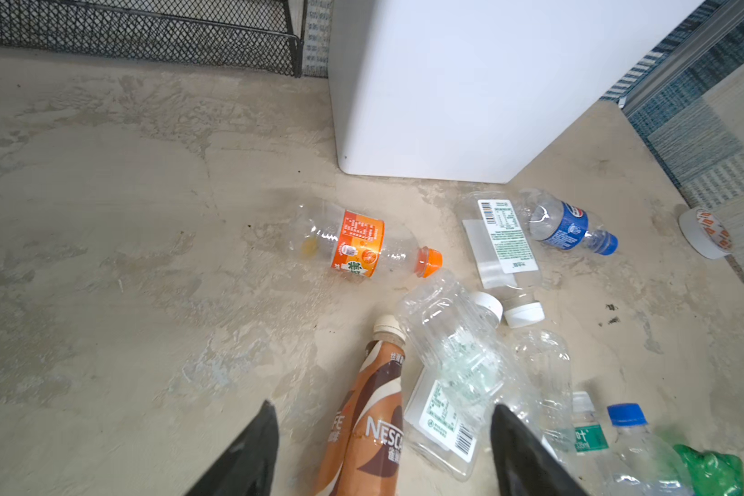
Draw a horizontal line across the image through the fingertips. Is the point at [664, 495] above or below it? Below
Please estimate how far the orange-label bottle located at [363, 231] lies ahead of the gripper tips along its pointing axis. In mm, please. ~201 millimeters
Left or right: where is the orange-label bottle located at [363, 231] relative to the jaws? Left
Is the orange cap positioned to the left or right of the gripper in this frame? Right
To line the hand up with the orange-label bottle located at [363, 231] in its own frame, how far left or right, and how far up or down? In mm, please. Left: 16 millimeters, then down: 31 millimeters
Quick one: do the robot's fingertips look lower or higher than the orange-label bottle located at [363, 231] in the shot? Lower
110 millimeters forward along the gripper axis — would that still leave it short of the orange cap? Yep
